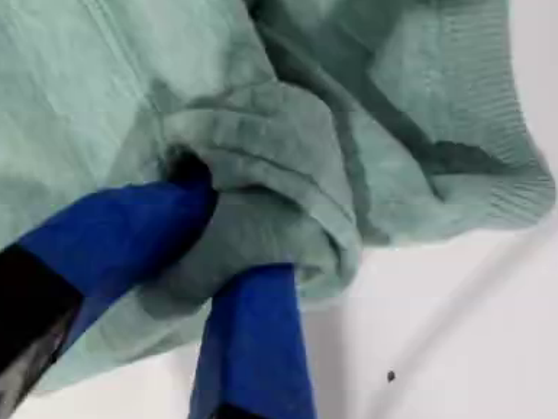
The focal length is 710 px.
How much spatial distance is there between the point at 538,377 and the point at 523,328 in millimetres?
15

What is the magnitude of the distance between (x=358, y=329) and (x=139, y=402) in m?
0.078

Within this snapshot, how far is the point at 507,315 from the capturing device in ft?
0.634

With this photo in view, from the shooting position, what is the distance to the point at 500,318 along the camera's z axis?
0.636 feet

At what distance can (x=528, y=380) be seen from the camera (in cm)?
19.6

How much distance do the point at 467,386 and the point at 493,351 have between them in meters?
0.013

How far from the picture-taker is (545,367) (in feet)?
0.637

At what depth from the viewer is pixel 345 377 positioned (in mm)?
207

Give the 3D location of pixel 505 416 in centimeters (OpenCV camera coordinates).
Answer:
(6.2, 5.8, 20.0)

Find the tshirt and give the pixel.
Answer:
(352, 77)

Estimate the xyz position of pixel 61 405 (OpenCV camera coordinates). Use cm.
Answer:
(-7.5, 6.8, 23.8)

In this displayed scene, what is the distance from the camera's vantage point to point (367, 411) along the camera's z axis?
0.677 ft

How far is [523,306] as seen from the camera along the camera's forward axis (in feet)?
0.629

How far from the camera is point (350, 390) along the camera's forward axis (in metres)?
0.207
